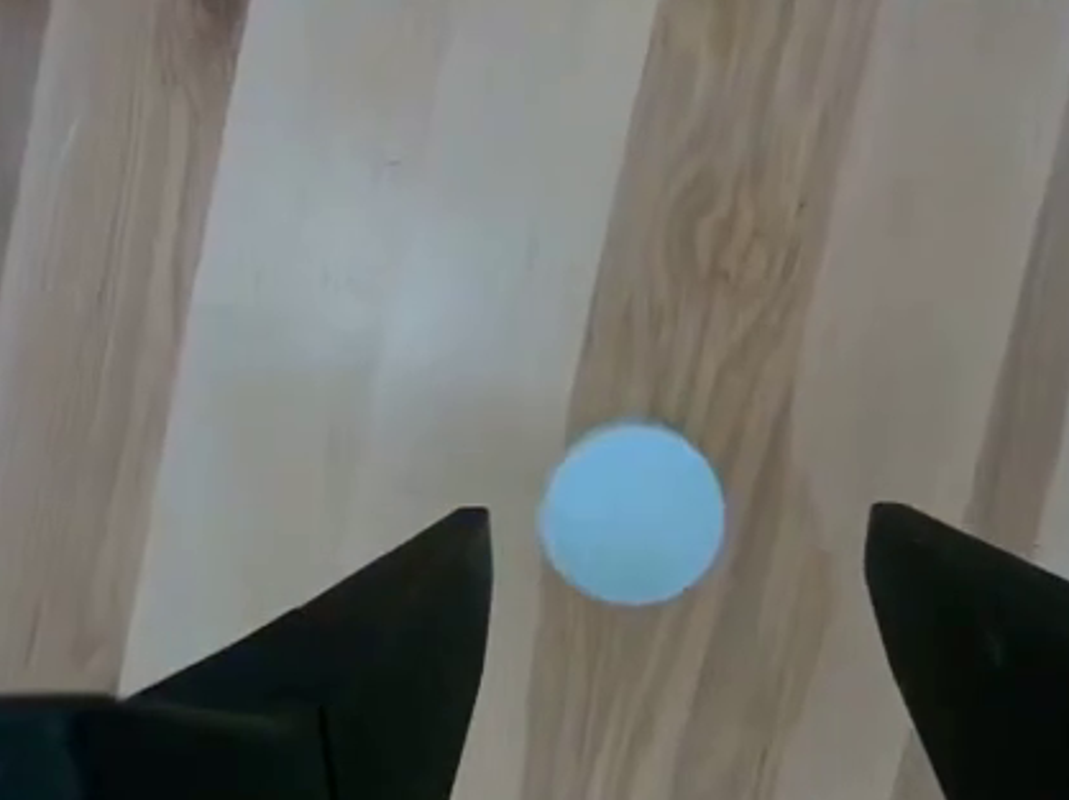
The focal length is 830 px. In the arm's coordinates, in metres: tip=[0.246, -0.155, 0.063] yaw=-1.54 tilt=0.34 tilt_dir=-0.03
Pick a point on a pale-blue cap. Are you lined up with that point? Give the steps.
Pale-blue cap: pixel (632, 517)
Going straight down, the gripper lands at: (678, 527)
Error right in the picture ≈ -0.006 m
Error up in the picture ≈ 0.001 m
Picture right, in the arm's axes = (cos(yaw), sin(yaw)) = (cos(-1.54), sin(-1.54)) = (0.031, -1.000)
Picture up, in the arm's axes = (-sin(yaw), cos(yaw)) = (1.000, 0.031)
Move = error right × picture right + error up × picture up = -0.006 × (0.031, -1.000) + 0.001 × (1.000, 0.031) = (0.001, 0.006) m
New position = tip + move = (0.246, -0.155) + (0.001, 0.006) = (0.247, -0.149) m
Distance to move = √(0.001² + 0.006²) = 0.006 m
Lined up (within 0.02 m)? 0.006 < 0.02, so yes
